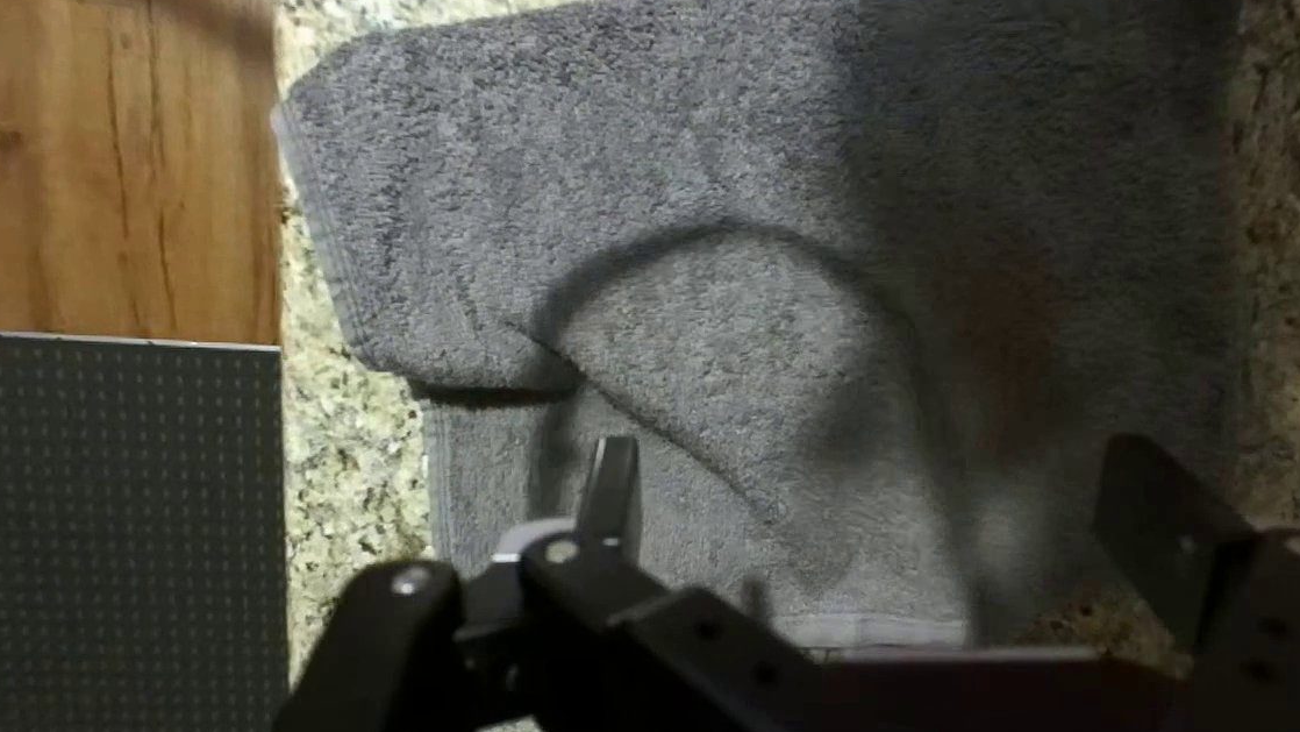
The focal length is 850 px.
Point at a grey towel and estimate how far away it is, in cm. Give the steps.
Pixel: (780, 217)
Opposite edges: (337, 305), (1228, 305)
Apparent span = 1228 − 337 = 891 px
True span ≈ 38.8 cm
Depth = focal length × true span ÷ apparent span = 850 × 38.8 ÷ 891 = 37.0 cm
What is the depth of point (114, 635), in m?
1.235
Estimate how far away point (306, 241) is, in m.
0.360
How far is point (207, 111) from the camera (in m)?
1.132
